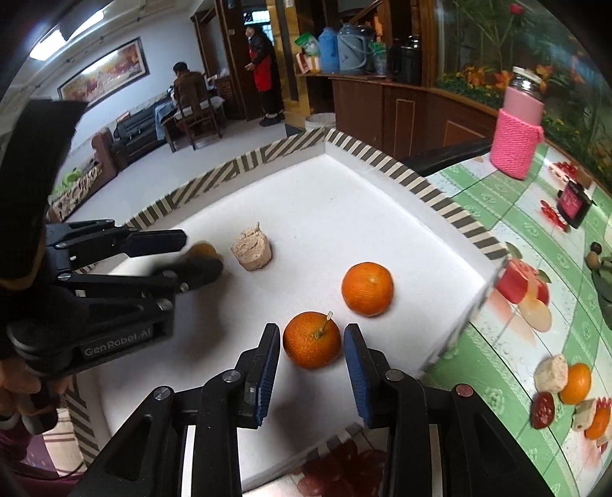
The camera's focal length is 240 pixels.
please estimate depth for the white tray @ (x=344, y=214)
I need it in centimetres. ~19.7 cm
